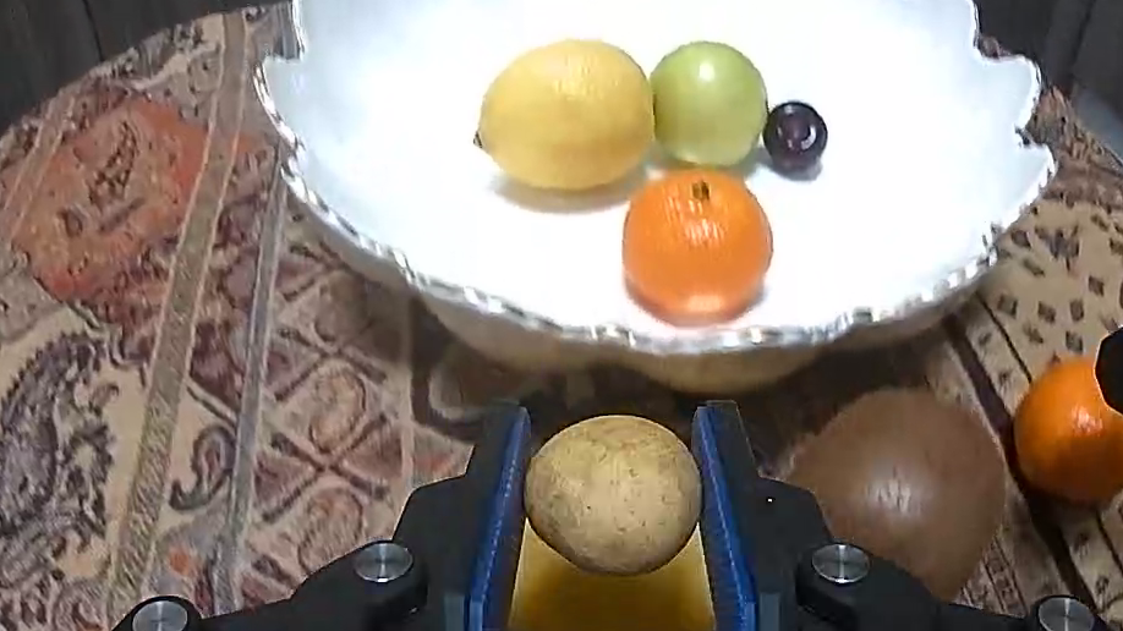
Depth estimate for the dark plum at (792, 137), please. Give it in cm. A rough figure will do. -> Roughly 28 cm
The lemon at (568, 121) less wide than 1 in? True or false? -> False
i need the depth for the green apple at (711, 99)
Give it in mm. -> Roughly 267 mm
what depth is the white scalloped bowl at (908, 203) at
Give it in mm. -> Roughly 271 mm
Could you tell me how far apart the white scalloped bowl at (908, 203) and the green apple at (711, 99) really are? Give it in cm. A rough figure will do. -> Roughly 9 cm
